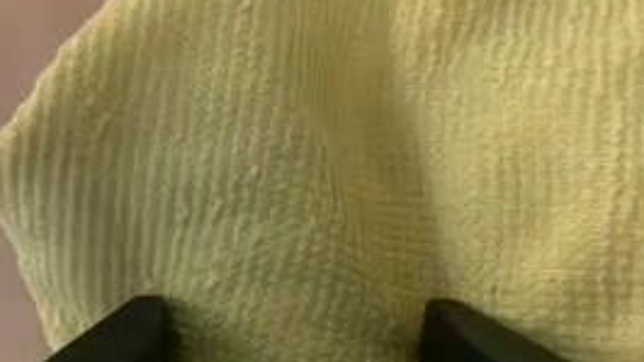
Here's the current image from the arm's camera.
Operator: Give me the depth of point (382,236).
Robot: roughly 4.4 in
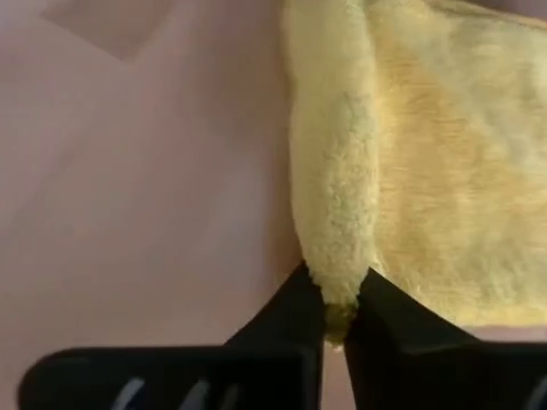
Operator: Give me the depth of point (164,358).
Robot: roughly 1.4 in
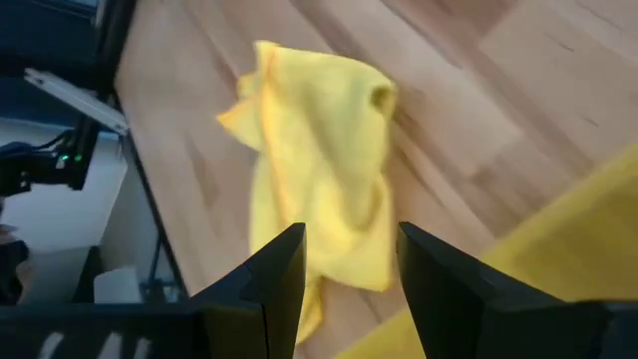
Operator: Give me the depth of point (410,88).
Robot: roughly 7.4 in
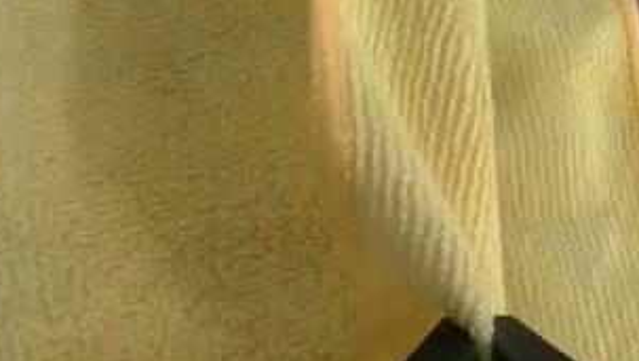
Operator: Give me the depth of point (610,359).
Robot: roughly 4.9 in
